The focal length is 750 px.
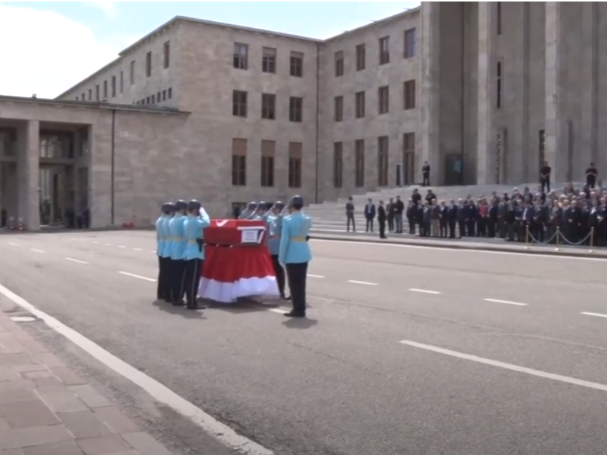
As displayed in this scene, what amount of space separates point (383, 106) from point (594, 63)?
1831 cm

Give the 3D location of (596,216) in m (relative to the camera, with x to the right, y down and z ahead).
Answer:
(9.81, -0.35, 24.57)

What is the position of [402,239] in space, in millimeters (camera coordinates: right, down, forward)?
(4254, 518, 31867)

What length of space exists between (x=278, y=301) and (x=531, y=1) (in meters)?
33.6

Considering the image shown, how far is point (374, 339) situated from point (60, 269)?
43.6 feet

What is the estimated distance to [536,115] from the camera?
4078 cm

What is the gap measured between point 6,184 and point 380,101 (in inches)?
1124

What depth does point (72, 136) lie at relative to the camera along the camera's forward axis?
55.4 metres

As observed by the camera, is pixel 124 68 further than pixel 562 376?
Yes

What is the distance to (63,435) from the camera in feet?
18.3

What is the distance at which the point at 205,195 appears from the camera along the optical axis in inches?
2142

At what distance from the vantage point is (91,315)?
39.3 ft

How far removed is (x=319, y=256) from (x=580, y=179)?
1981 centimetres

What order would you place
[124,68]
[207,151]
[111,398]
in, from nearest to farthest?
[111,398] < [207,151] < [124,68]

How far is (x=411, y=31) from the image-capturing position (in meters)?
50.3

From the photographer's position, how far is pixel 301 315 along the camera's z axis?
37.0ft

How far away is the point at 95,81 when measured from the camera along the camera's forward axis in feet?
251

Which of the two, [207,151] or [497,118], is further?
[207,151]

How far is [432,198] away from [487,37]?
12977mm

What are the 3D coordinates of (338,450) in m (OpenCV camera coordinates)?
(0.25, 1.59, 5.35)

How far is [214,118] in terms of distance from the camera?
179ft

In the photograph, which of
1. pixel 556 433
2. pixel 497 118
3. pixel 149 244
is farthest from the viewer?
pixel 497 118

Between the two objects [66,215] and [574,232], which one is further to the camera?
[66,215]
